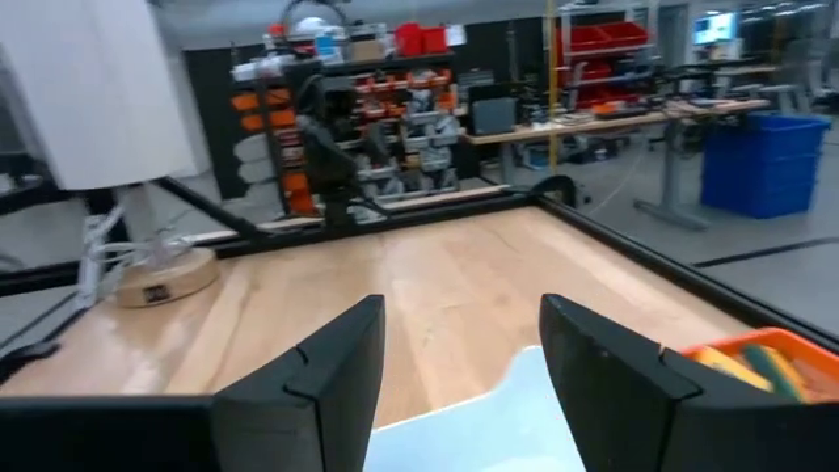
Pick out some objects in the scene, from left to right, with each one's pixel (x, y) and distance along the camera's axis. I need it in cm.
1. white lamp: [95, 81]; 47.9 cm
2. red plastic bin: [408, 37]; 225.2 cm
3. red plastic bin: [434, 38]; 226.6 cm
4. wooden desk: [463, 296]; 49.9 cm
5. light blue sheet: [521, 424]; 26.9 cm
6. wooden desk: [522, 133]; 233.1 cm
7. red plastic bin: [589, 38]; 465.4 cm
8. red plastic bin: [625, 33]; 470.3 cm
9. computer monitor: [719, 28]; 425.2 cm
10. blue plastic bin: [767, 167]; 263.5 cm
11. orange plastic bin: [792, 346]; 27.3 cm

